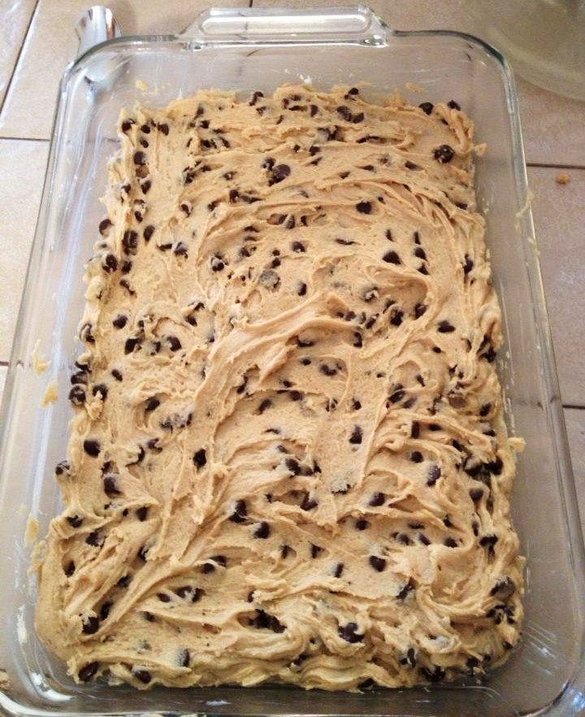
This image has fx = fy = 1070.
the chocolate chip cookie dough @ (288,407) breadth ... 0.20 m
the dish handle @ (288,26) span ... 0.11 m
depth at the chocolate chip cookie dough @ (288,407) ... 0.51 m
